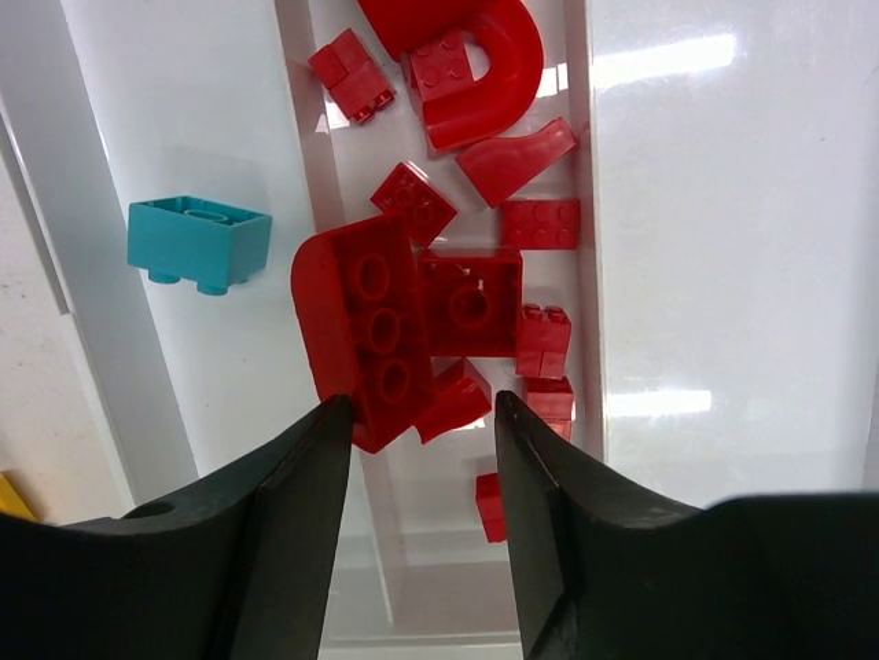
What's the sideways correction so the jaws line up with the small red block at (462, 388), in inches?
0.5 in right.

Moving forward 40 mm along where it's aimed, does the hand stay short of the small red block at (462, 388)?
No.

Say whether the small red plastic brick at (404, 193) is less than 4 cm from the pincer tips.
No.

